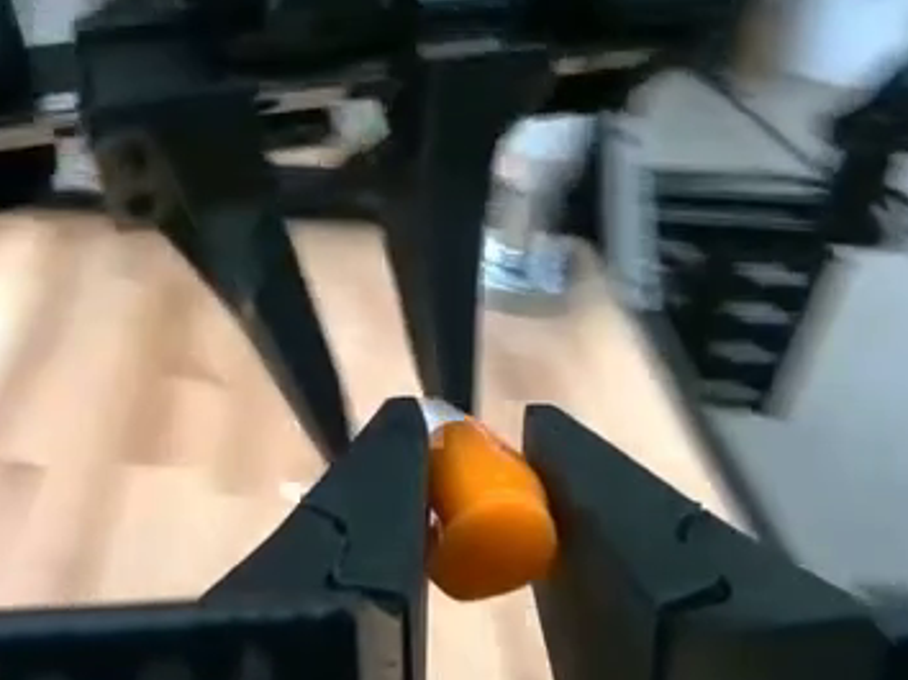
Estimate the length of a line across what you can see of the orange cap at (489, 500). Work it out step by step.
True size ≈ 1.9 cm
Edges: (489, 426), (491, 595)
Apparent size = sqrt((491 - 489)^2 + (595 - 426)^2) = 169 px
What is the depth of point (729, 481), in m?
0.457
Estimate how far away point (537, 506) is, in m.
0.084
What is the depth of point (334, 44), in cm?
17.1
